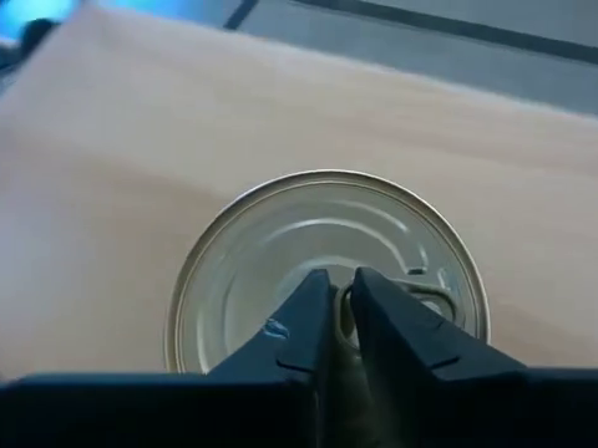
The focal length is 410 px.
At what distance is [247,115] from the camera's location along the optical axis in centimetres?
19.0

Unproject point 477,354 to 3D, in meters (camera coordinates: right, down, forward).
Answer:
(0.028, 0.020, 0.062)

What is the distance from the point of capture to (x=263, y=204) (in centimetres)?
12.8

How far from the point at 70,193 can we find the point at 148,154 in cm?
4.2

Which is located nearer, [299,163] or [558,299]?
[558,299]

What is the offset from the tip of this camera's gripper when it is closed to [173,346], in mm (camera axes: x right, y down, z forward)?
(-51, 18, 11)

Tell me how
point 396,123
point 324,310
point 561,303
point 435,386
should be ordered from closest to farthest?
point 435,386 < point 324,310 < point 561,303 < point 396,123

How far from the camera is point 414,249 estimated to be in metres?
0.123

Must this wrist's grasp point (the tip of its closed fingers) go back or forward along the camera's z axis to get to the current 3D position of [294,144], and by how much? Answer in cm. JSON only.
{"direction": "forward", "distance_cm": 6.9}

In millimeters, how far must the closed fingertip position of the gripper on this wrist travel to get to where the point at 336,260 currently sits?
17

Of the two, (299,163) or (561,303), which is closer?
(561,303)

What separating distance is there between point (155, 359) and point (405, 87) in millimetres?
152

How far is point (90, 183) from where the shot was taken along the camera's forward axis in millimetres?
196

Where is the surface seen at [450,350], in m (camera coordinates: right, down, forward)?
(0.024, 0.020, 0.064)

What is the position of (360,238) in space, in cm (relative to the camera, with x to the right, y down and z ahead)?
(1.9, 0.4, 12.5)

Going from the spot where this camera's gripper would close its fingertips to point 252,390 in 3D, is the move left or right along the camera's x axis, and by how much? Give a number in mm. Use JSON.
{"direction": "left", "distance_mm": 18}

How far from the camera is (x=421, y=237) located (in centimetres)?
12.4

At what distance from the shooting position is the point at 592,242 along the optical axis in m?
0.137

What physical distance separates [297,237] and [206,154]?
0.082m

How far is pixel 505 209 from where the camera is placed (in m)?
0.147

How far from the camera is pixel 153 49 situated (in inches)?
8.71

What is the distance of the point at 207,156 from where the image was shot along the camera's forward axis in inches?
7.33

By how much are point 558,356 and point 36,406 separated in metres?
0.143

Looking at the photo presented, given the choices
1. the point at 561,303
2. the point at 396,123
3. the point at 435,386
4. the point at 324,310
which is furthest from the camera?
the point at 396,123

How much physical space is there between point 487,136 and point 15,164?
228 mm

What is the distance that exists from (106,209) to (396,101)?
139mm
